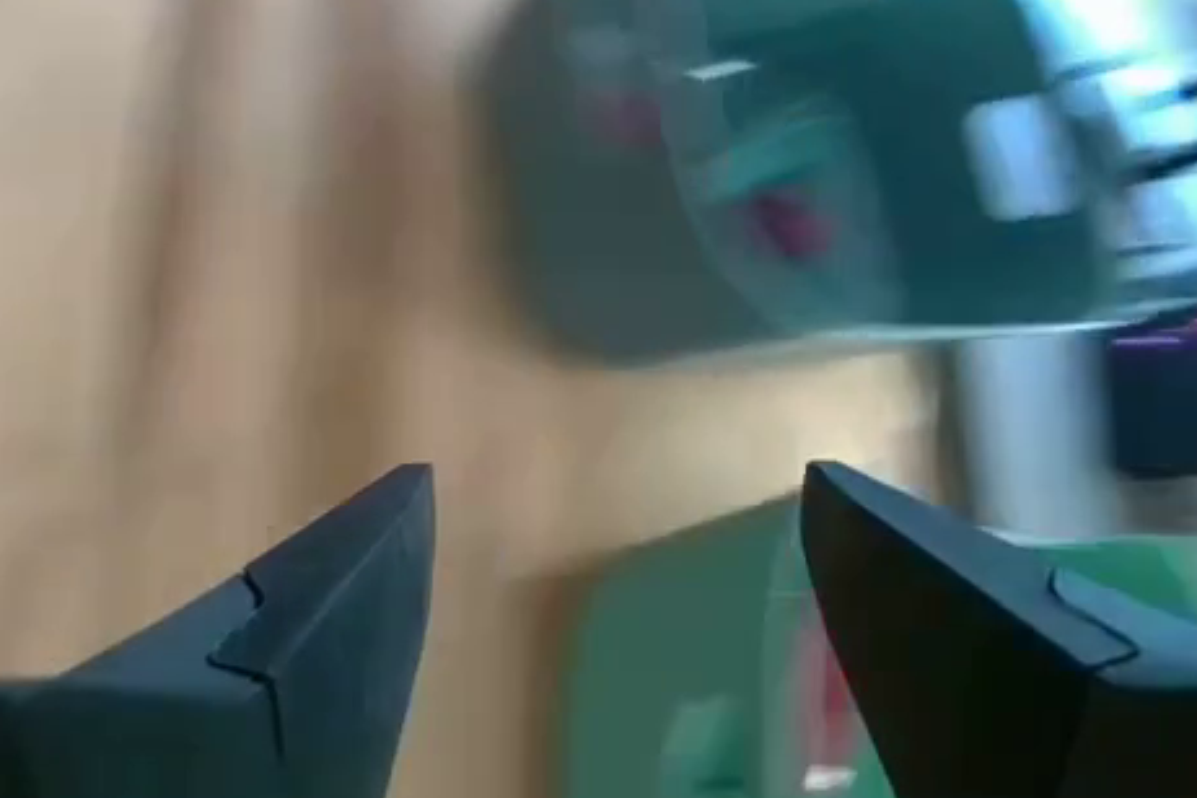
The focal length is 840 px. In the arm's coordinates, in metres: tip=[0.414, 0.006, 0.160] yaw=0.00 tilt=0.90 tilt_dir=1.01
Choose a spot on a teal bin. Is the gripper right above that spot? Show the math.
Teal bin: at (711, 729)
Spot straight below the gripper: (262, 589)
Gap right in the image ≈ 0.087 m
Gap up in the image ≈ -0.035 m
Image right, in the arm's axes = (cos(yaw), sin(yaw)) = (cos(0.00), sin(0.00)) = (1.000, 0.000)
Image up, in the arm's axes = (-sin(yaw), cos(yaw)) = (0.000, 1.000)
Move = gap right × image right + gap up × image up = 0.087 × (1.000, 0.000) + (-0.035) × (0.000, 1.000) = (0.087, -0.035) m
Target = tip + move = (0.414, 0.006) + (0.087, -0.035) = (0.501, -0.029) m
Length of the move = √(0.087² + (-0.035)²) = 0.094 m
Lined up (within 0.02 m)? 0.094 ≥ 0.02, so no
